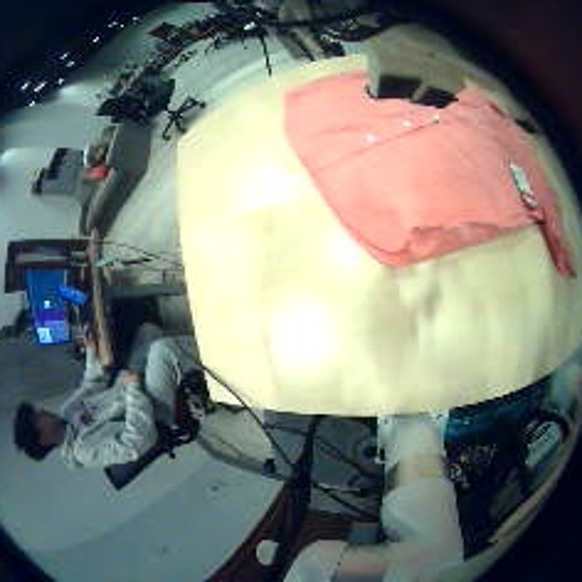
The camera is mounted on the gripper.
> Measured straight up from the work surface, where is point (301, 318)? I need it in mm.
0 mm
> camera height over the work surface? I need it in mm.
277 mm
